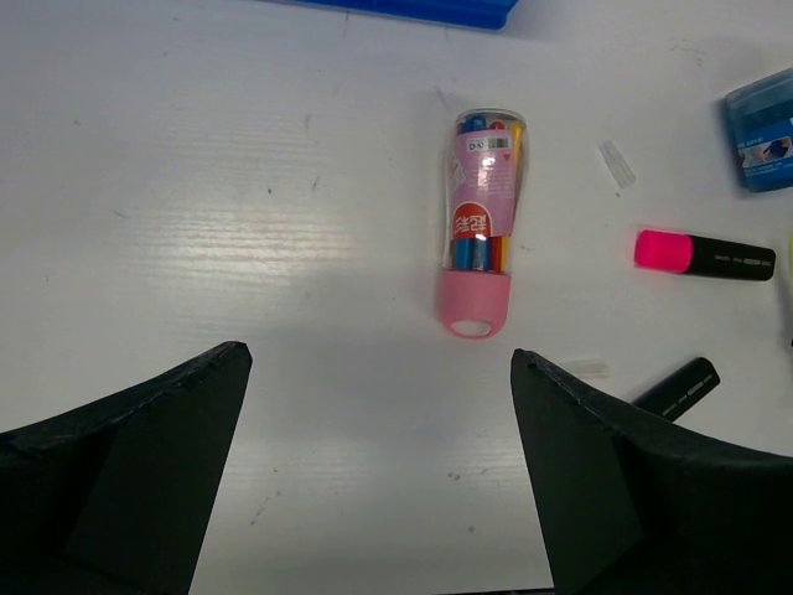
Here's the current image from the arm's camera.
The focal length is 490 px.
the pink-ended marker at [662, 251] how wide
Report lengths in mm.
Roughly 26 mm.
